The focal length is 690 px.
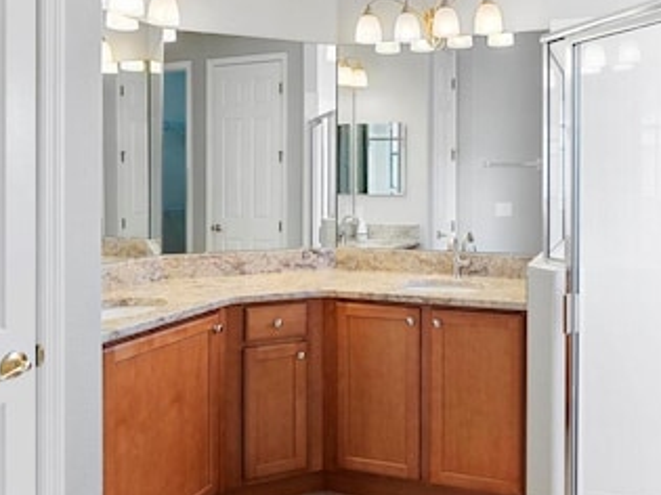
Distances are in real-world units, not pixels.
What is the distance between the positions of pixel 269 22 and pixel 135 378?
6.48ft

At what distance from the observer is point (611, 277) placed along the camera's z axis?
213 cm

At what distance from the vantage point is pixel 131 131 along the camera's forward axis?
127 inches

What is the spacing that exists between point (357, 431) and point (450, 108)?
1583 millimetres

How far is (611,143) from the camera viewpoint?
6.88 ft

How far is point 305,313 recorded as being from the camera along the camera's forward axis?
311 centimetres

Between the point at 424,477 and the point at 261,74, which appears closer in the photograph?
the point at 424,477

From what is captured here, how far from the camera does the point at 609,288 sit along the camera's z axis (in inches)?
84.3

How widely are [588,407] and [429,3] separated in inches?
85.9

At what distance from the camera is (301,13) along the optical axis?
3630 millimetres

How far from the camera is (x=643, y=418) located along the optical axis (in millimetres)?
2098

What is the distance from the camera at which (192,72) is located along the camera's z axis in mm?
3424

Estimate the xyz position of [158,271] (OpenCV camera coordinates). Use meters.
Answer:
(-0.79, 0.10, 3.43)

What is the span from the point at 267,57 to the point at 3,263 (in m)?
2.06

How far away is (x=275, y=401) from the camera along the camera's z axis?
3103mm

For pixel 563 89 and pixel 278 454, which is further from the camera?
pixel 278 454

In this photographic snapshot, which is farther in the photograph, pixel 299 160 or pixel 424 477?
pixel 299 160

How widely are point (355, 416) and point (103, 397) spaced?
3.80 feet

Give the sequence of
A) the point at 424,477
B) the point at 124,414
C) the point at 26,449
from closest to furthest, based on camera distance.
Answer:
the point at 26,449
the point at 124,414
the point at 424,477

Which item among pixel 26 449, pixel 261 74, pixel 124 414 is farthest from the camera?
pixel 261 74

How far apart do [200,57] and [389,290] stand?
1484 millimetres

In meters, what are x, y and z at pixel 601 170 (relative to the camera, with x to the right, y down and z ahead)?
(0.88, -0.25, 2.14)

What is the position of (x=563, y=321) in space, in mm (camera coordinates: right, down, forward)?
(774, 247, 2229)
